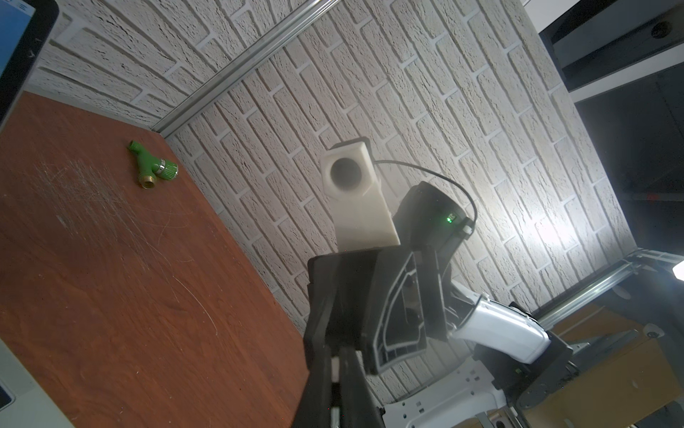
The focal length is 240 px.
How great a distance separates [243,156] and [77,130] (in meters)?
0.318

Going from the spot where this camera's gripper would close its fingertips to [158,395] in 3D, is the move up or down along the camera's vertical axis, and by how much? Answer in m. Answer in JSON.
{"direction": "down", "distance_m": 0.136}

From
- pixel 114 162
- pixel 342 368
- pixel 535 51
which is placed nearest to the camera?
pixel 342 368

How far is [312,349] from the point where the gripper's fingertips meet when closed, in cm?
2.7

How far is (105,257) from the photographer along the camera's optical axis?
31.0cm

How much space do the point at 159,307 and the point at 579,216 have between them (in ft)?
3.142

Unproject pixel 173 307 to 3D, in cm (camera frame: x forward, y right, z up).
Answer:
(35.6, -24.2, -12.1)

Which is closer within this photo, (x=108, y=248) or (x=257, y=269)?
(x=108, y=248)

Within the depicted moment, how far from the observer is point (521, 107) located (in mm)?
616

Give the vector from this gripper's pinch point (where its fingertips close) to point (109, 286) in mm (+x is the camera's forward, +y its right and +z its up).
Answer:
(197, -278, -24)

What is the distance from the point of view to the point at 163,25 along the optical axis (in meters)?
0.435

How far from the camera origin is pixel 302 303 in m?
0.703

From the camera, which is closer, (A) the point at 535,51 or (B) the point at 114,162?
(B) the point at 114,162

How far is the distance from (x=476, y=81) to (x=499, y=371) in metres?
0.611

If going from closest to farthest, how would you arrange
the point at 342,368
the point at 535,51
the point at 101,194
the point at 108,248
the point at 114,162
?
1. the point at 342,368
2. the point at 108,248
3. the point at 101,194
4. the point at 114,162
5. the point at 535,51

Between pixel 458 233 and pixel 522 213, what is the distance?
548mm

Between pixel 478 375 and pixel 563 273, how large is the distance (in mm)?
492

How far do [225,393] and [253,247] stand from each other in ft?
1.248

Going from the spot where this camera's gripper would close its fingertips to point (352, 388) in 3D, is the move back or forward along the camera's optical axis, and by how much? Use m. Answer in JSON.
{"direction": "back", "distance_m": 0.022}

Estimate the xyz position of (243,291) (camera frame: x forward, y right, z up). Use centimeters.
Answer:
(53.4, -20.7, -14.6)

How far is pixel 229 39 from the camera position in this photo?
54.5 centimetres

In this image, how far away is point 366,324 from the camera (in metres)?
0.129

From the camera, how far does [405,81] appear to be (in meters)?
0.620

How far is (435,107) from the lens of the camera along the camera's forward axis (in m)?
0.623

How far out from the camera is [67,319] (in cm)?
24.1

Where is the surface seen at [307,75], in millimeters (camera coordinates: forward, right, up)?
(629, -78, 357)

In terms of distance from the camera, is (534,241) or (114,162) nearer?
(114,162)
